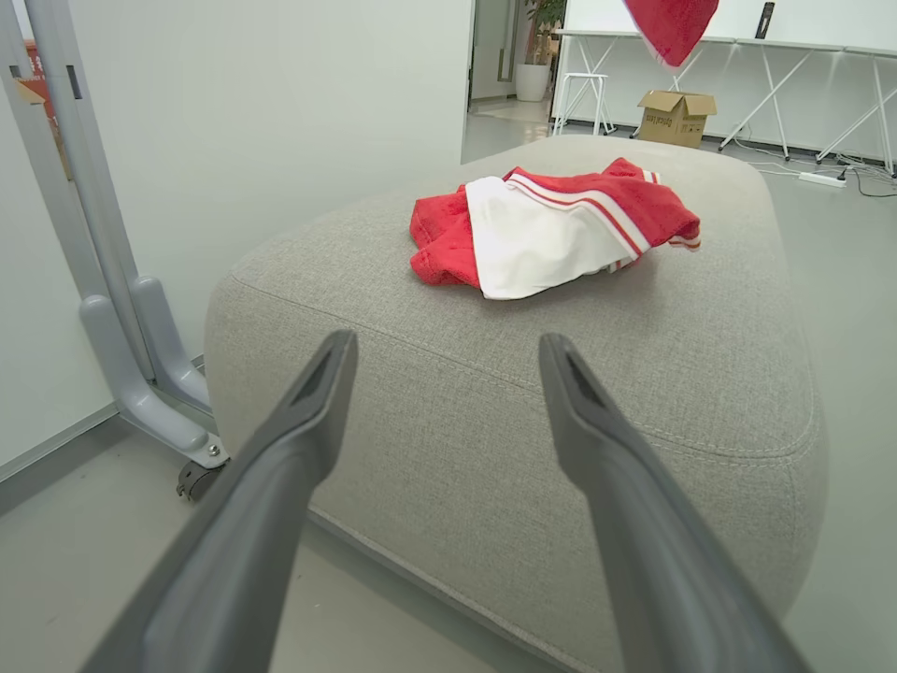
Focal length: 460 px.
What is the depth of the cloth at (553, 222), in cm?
34.2
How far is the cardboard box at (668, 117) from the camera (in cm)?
274.5
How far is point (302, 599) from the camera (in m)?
0.492
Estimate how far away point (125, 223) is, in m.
0.593
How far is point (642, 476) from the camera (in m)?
0.067
